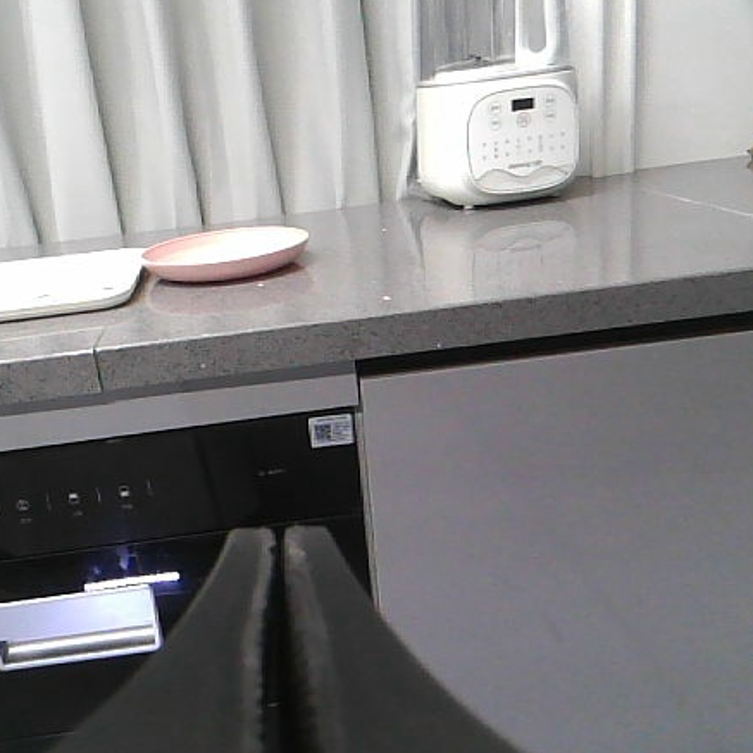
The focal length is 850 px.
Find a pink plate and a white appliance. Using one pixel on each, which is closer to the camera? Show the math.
Pink plate: pixel (195, 266), depth ~ 91.0 cm
White appliance: pixel (497, 111), depth ~ 110.9 cm
Comparison: 91.0 < 110.9
Closer to the camera: pink plate
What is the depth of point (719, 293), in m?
0.755
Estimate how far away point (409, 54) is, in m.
1.276
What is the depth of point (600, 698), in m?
0.912
